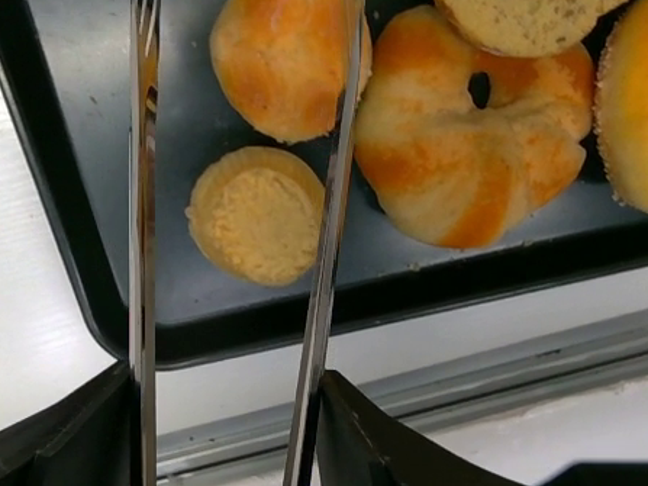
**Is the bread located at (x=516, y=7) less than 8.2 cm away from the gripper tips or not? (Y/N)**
N

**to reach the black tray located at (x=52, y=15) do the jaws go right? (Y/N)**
N

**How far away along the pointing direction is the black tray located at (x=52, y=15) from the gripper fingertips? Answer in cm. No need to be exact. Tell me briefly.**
Close to 17 cm.

